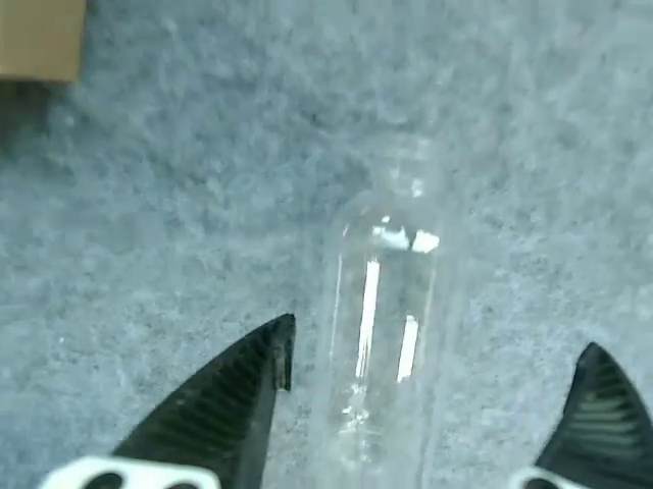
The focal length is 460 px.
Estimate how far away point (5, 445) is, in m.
0.161
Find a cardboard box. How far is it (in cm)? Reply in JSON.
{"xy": [42, 31], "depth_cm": 11.1}
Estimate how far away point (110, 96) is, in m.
0.132
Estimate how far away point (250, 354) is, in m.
0.111
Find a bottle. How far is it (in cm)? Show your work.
Pixel: (395, 255)
Opposite edges: (323, 307), (459, 320)
Size in the image = sqrt((459 - 323)^2 + (320 - 307)^2) = 137 px
Actual size ≈ 4.8 cm
Depth = focal length * actual size / size in the image = 460 * 4.8 / 137 = 16.1 cm
